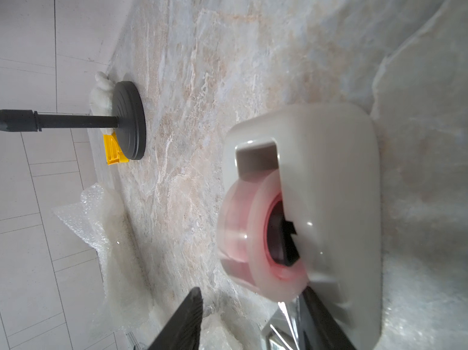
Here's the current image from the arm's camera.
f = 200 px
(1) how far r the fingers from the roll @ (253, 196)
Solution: 48 mm
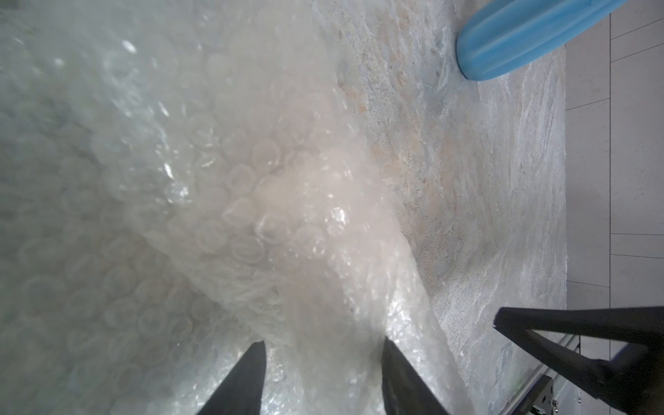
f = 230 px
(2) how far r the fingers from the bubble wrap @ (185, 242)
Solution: 70 mm
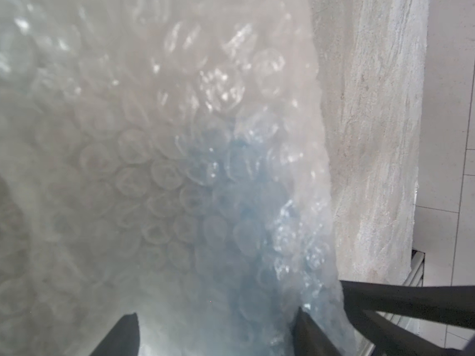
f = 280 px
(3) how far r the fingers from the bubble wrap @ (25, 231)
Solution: 65 mm
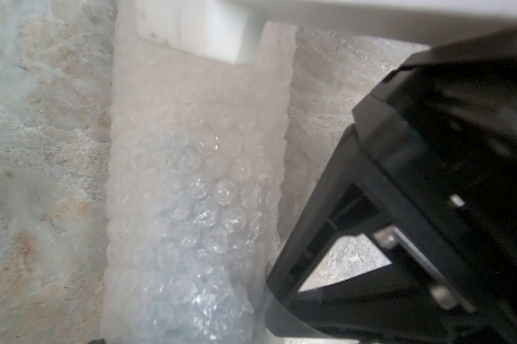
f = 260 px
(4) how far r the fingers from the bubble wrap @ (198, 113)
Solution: 82 mm
